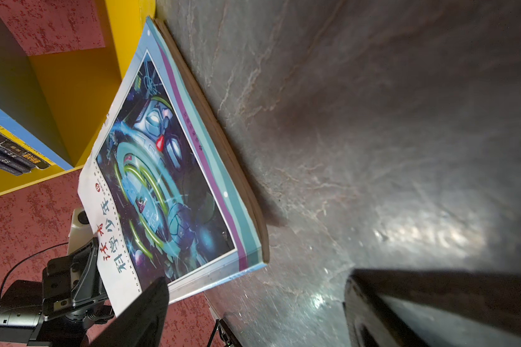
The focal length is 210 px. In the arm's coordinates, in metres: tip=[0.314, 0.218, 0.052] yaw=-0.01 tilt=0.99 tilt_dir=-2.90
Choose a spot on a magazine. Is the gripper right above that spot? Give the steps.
Magazine: at (167, 198)
Going straight down, the gripper lands at: (309, 246)
Gap right in the image: about -0.104 m
Gap up in the image: about -0.027 m (measured in the arm's xy plane; from this camera angle, the point appears above the landing spot)
Image right, in the arm's axes = (cos(yaw), sin(yaw)) = (cos(-0.01), sin(-0.01)) = (1.000, -0.010)
Image up, in the arm's axes = (-sin(yaw), cos(yaw)) = (0.010, 1.000)
Move = gap right * image right + gap up * image up = -0.104 * (1.000, -0.010) + (-0.027) * (0.010, 1.000) = (-0.104, -0.026) m
Target = tip + move = (0.314, 0.218) + (-0.104, -0.026) = (0.210, 0.192) m
Length of the move = sqrt((-0.104)^2 + (-0.026)^2) = 0.107 m
Lined up (within 0.02 m)? 0.107 >= 0.02, so no
